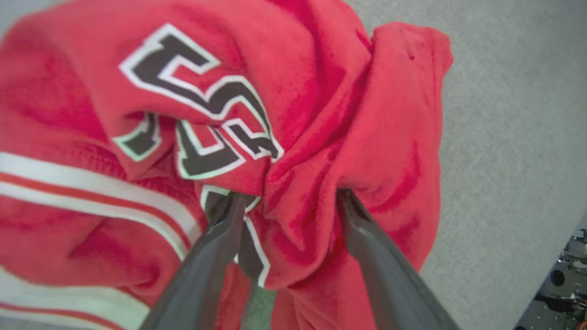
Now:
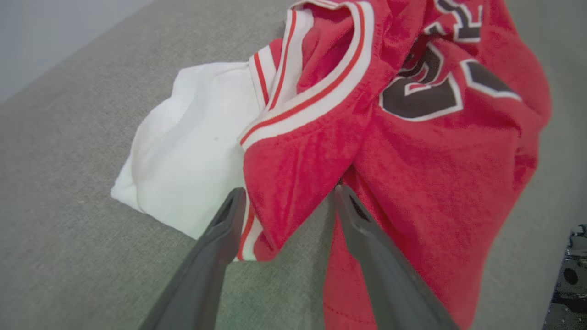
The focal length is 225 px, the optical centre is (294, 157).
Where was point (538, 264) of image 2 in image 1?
[492, 266]
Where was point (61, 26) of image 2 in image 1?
out of view
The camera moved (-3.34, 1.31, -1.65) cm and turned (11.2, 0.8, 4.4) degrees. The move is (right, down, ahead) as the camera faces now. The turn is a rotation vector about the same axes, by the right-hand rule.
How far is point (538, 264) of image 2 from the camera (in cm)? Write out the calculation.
Match in image 1: (492, 266)
Lens distortion: too large to triangulate
Estimated depth ≈ 13.9 cm
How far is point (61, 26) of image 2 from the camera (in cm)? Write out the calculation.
Match in image 1: out of view, so can't triangulate
Estimated depth ≈ 29.6 cm
